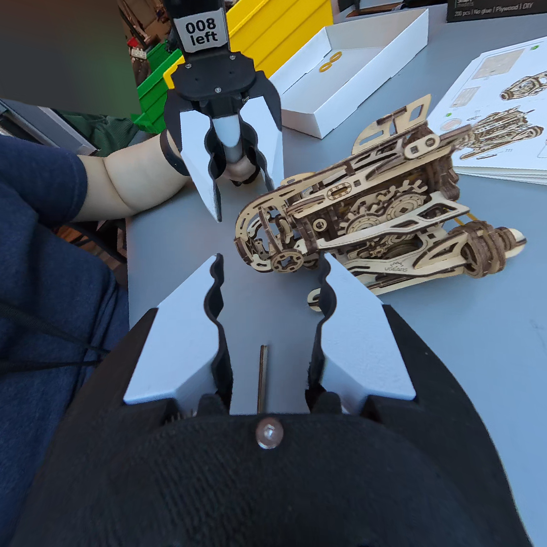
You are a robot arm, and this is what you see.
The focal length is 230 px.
**Question:** Tell me the distance from the viewpoint to pixel (169, 230).
(A) 362 mm
(B) 1735 mm
(C) 1029 mm
(D) 610 mm
**Answer:** A

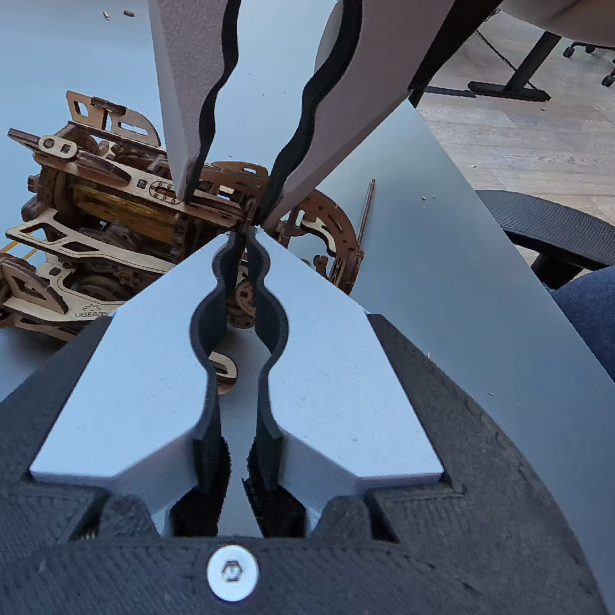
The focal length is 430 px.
**Question:** Tell me the distance from the viewpoint to pixel (507, 316).
(A) 301 mm
(B) 854 mm
(C) 507 mm
(D) 1438 mm
**Answer:** A

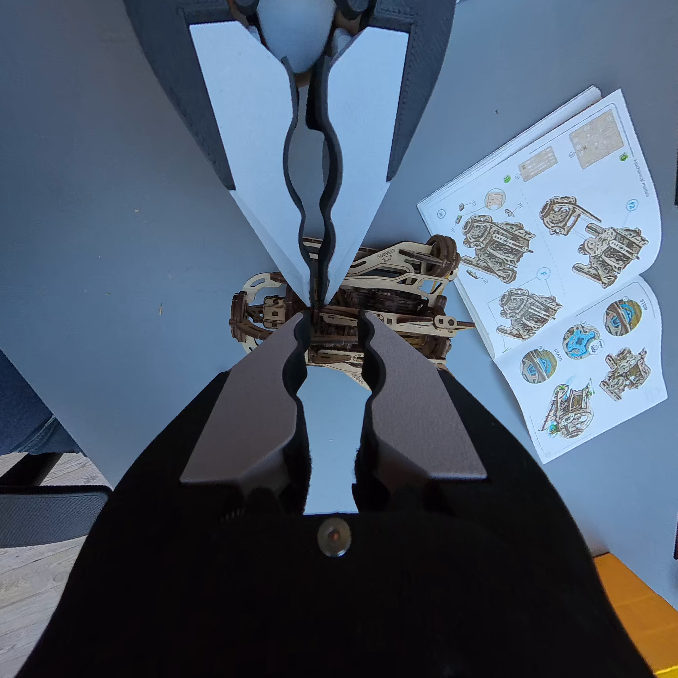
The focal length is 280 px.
**Question:** Tell me the distance from the viewpoint to pixel (655, 123).
(A) 210 mm
(B) 397 mm
**Answer:** A

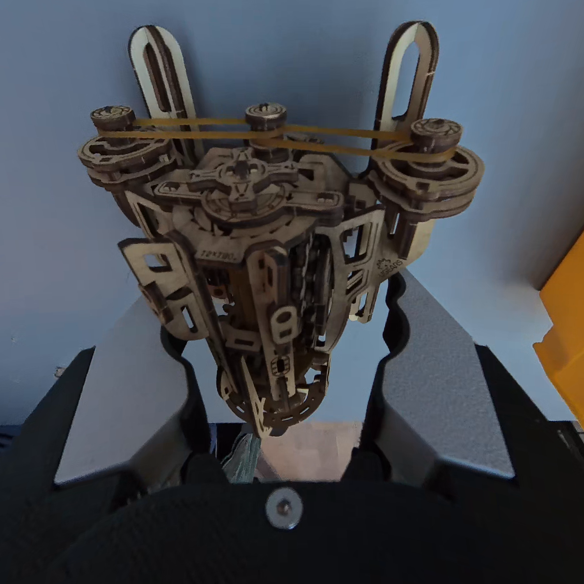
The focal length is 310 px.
**Question:** Tell me the distance from the viewpoint to pixel (423, 123).
(A) 90 mm
(B) 134 mm
**Answer:** A

